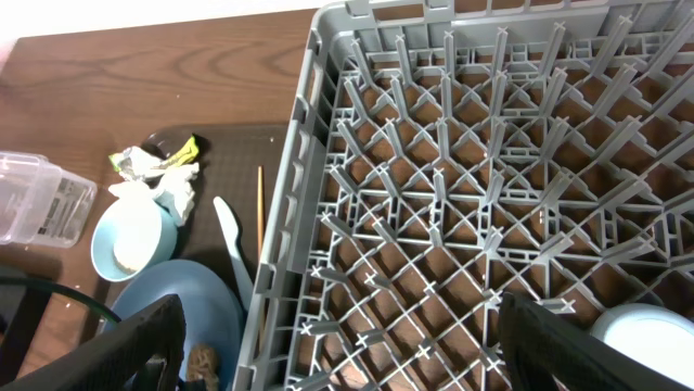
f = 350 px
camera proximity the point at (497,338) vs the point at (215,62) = point at (497,338)
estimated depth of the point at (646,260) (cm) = 33
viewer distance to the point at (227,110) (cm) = 56
